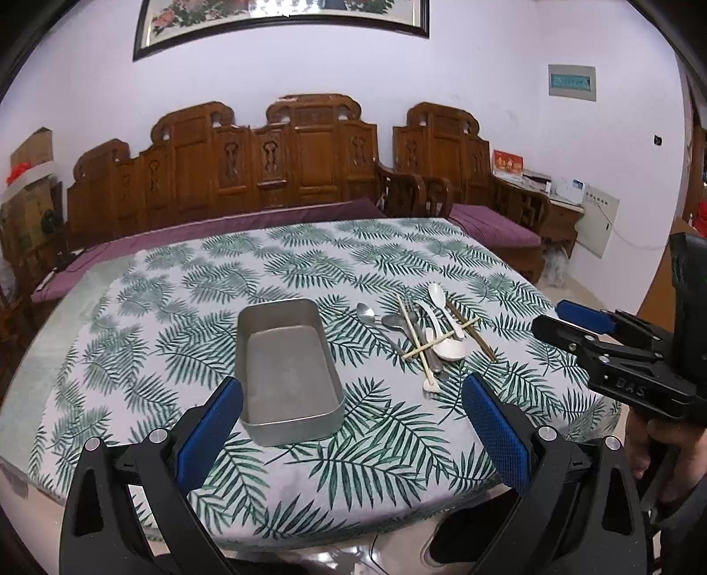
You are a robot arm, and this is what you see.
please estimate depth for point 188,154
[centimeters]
114.3 centimeters
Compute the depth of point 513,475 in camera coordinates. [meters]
0.064 meters
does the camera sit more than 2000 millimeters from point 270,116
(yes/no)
no
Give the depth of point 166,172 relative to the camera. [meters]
1.140 meters
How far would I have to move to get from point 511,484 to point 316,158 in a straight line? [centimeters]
154.2 centimeters
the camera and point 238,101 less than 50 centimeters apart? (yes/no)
no
